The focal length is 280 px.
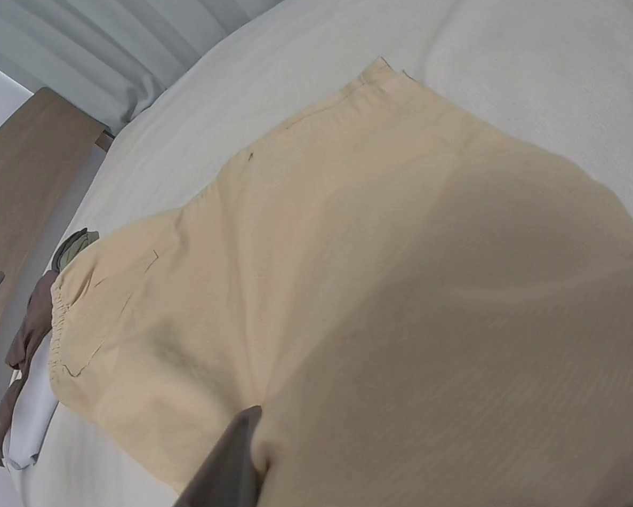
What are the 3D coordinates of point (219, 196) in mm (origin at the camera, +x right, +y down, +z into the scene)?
(-76, -47, 211)

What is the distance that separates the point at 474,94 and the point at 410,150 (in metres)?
0.071

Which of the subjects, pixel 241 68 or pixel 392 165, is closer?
pixel 392 165

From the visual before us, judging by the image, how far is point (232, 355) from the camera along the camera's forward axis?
13.5 centimetres

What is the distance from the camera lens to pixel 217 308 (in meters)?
0.160

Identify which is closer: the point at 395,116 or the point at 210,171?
the point at 395,116

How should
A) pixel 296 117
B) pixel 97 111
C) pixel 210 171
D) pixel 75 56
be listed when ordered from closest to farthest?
pixel 296 117 < pixel 210 171 < pixel 75 56 < pixel 97 111

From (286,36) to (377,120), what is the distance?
1.448 ft

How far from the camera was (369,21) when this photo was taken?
1.004ft

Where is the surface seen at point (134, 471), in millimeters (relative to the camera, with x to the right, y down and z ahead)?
(-138, 175, 151)

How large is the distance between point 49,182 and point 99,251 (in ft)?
3.290

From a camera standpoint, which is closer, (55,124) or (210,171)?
(210,171)

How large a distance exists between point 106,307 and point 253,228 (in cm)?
19.1

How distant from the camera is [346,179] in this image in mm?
159

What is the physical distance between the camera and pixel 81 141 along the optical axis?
0.938 m

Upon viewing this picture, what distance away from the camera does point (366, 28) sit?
0.298 m

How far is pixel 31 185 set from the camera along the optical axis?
70.1cm

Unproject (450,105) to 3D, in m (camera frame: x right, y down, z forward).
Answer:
(0.083, -0.088, 0.151)

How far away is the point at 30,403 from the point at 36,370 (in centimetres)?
5.8

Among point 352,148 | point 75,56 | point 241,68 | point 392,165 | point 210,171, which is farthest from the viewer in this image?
point 75,56

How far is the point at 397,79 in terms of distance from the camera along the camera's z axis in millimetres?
180

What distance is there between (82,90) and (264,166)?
4.498ft

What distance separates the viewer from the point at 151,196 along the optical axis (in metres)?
0.381
